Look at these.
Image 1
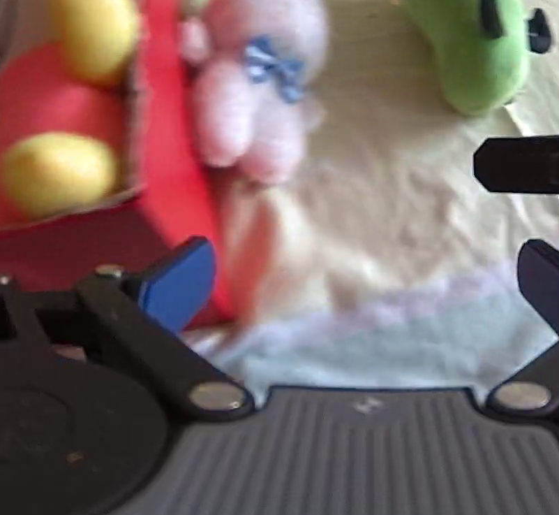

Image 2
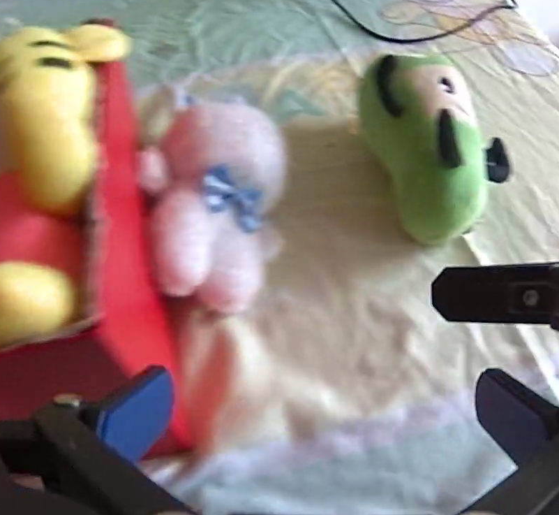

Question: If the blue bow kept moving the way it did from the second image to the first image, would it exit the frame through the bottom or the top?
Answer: The top.

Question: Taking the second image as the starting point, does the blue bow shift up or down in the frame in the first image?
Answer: Up.

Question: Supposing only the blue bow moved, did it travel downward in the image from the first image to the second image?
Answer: Yes.

